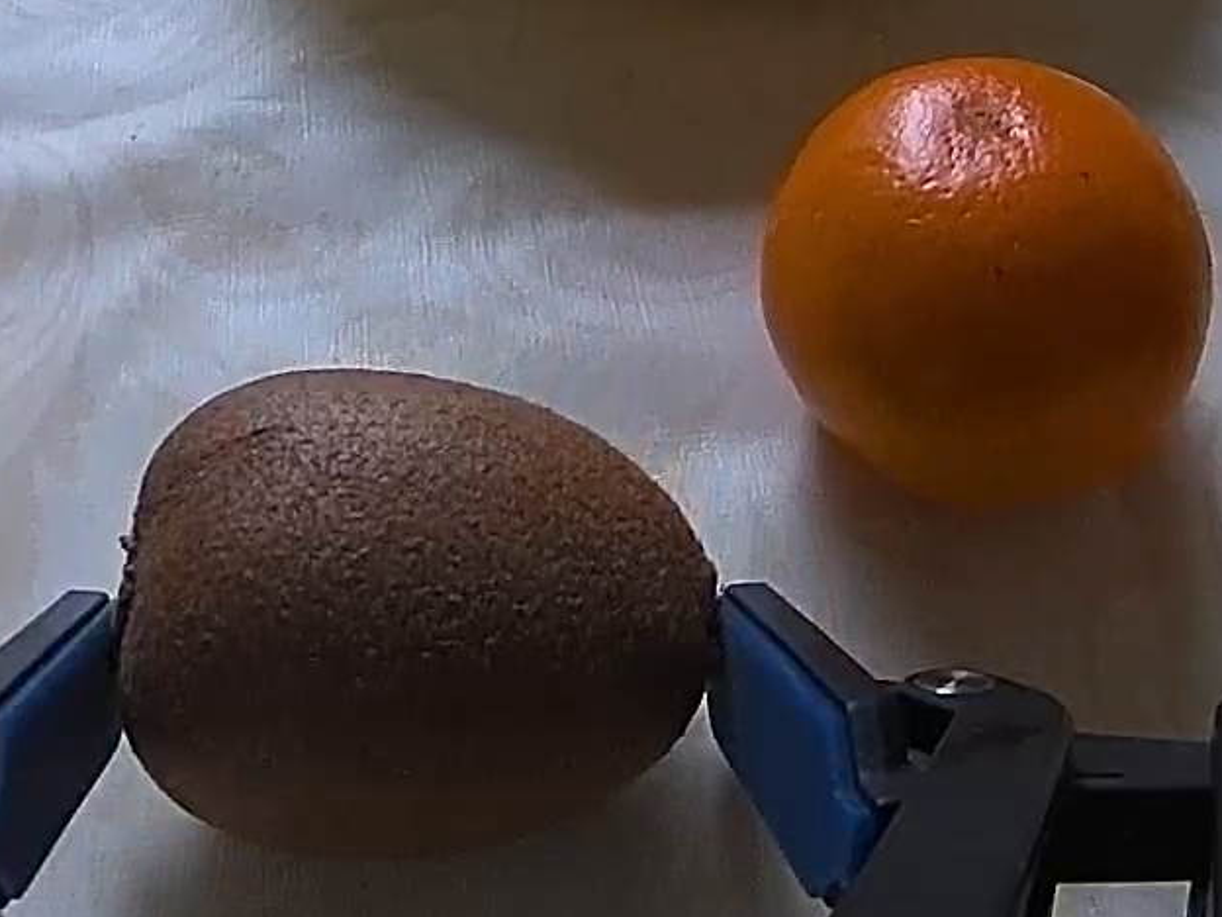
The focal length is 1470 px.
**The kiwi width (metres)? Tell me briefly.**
I'd say 0.054 meters.

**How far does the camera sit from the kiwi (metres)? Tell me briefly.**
0.121 meters from the camera.

